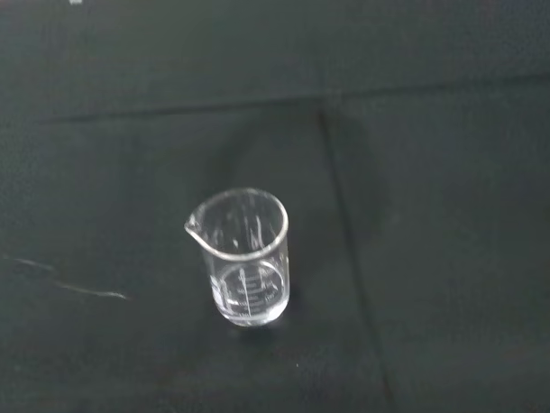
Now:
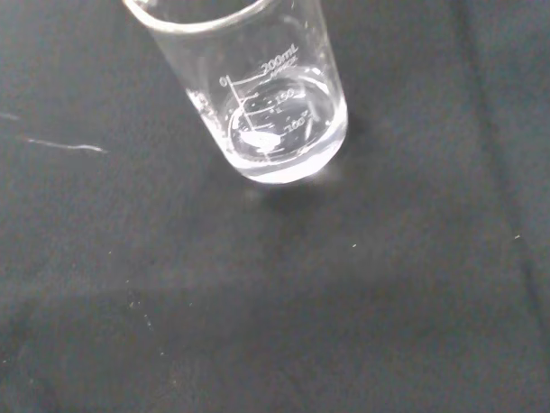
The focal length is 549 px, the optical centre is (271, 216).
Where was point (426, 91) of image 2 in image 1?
[331, 275]
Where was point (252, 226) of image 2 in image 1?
[235, 352]
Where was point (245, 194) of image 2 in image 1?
[230, 332]
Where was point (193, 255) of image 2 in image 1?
[199, 369]
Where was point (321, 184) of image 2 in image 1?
[275, 327]
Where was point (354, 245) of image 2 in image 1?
[296, 365]
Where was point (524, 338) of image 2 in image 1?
out of view
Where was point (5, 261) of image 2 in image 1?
[62, 371]
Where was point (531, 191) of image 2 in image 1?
[386, 337]
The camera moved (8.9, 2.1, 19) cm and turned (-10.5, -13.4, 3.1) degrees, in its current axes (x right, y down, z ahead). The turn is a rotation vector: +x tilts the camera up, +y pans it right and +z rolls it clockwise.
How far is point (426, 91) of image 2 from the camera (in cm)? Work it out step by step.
Match in image 1: (331, 275)
Lens distortion: small
Without the rotation = (331, 275) rotated by (10.5, 13.4, -3.1) degrees = (467, 167)
Shift in y = 167 - 91 = 76 px
Pixels from centre = 167 - 216 = -49 px
Depth = (focal length * move down - pixels from centre * move ahead) / shift = (549 * 2.1 - (-49) * 19) / 76 = (1152.9 - (-931)) / 76 = 2083.9 / 76 = 27.4 cm
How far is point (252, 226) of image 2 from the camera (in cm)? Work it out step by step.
Match in image 1: (235, 352)
Lens distortion: small
Without the rotation = (235, 352) rotated by (10.5, 13.4, -3.1) degrees = (368, 248)
Shift in x = 368 - 252 = 116 px
Pixels from centre = 368 - 271 = 97 px
Depth = (focal length * move right - pixels from centre * move ahead) / shift = (549 * 8.9 - 97 * 19) / 116 = (4886.1 - 1843) / 116 = 3043.1 / 116 = 26.2 cm
